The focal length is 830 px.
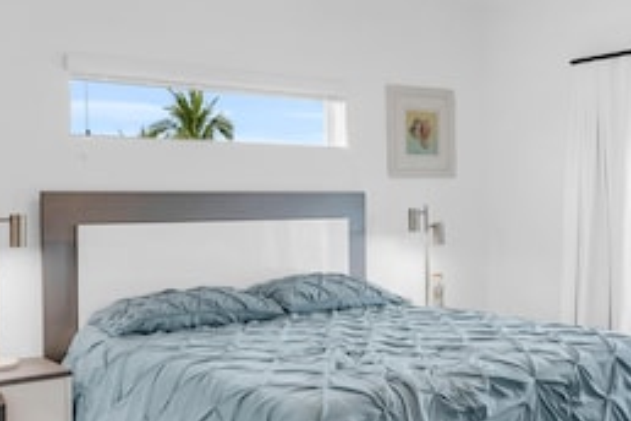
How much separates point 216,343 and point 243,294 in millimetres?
791

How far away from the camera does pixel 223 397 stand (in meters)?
2.81

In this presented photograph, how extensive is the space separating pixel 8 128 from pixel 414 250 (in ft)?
9.07

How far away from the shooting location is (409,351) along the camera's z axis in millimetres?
3304

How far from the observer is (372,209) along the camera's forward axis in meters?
5.44

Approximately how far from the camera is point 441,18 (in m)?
5.85

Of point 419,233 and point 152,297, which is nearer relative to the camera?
point 152,297

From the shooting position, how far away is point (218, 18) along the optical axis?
4.78m

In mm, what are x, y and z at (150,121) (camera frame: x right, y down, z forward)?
(-903, -494, 4625)

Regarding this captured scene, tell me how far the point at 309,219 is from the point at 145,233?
3.51 ft

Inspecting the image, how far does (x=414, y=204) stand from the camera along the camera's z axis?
18.6ft

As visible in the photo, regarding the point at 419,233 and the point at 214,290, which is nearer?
the point at 214,290

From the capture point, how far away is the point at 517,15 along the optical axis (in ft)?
19.2

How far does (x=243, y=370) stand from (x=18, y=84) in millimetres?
1982

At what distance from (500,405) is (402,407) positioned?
0.44 metres

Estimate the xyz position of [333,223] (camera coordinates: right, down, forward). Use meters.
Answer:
(0.12, 0.08, 5.16)

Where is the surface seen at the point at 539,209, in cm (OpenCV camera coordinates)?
(157, -1, 571)

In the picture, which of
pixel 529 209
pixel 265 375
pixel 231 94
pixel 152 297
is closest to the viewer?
pixel 265 375

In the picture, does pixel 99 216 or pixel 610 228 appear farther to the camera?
pixel 610 228

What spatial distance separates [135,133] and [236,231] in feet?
2.52

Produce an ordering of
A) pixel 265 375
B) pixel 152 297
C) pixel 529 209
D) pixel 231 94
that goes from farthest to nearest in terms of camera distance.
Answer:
1. pixel 529 209
2. pixel 231 94
3. pixel 152 297
4. pixel 265 375

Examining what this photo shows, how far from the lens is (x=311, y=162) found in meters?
5.16

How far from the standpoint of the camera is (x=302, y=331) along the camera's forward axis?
3.86 metres
